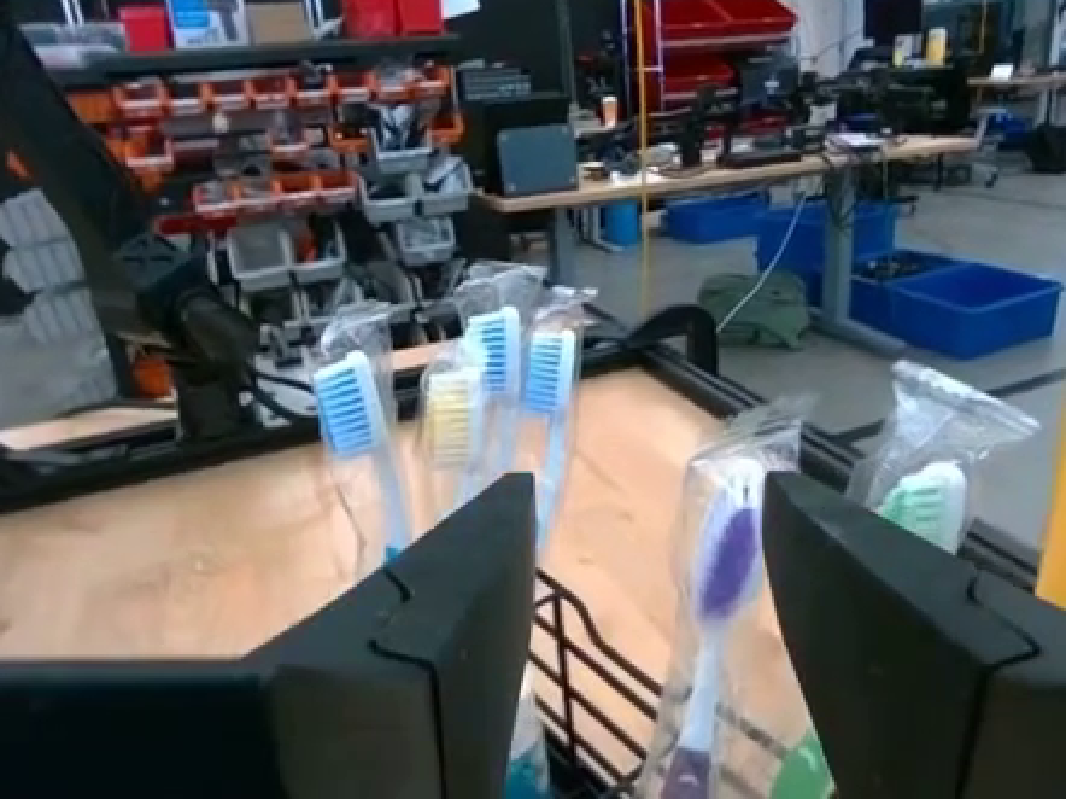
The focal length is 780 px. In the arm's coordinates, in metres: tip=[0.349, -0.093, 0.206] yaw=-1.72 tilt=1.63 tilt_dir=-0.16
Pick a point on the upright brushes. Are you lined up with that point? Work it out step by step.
Upright brushes: at (524, 377)
Spot straight below the gripper: below the picture
Offset right in the picture ≈ -0.028 m
Offset up in the picture ≈ 0.142 m
Picture right, in the arm's axes = (cos(yaw), sin(yaw)) = (cos(-1.72), sin(-1.72)) = (-0.149, -0.989)
Picture up, in the arm's axes = (-sin(yaw), cos(yaw)) = (0.989, -0.149)
Move = offset right × picture right + offset up × picture up = -0.028 × (-0.149, -0.989) + 0.142 × (0.989, -0.149) = (0.145, 0.007) m
Goal = tip + move = (0.349, -0.093) + (0.145, 0.007) = (0.494, -0.086) m
Distance to move = √(0.145² + 0.007²) = 0.145 m
Lined up (within 0.02 m)? 0.145 ≥ 0.02, so no
